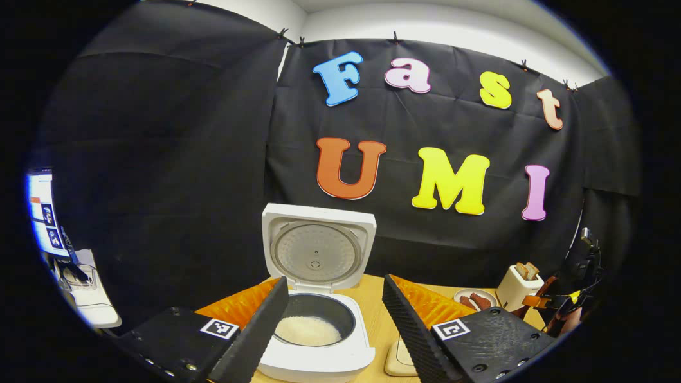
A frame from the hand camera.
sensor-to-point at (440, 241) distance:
789 millimeters
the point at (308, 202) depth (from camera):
941 millimeters
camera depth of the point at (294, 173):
939 millimeters
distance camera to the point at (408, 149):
822 millimeters
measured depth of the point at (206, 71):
560 millimeters
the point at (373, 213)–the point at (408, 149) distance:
347 millimeters
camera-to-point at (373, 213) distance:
870 millimeters
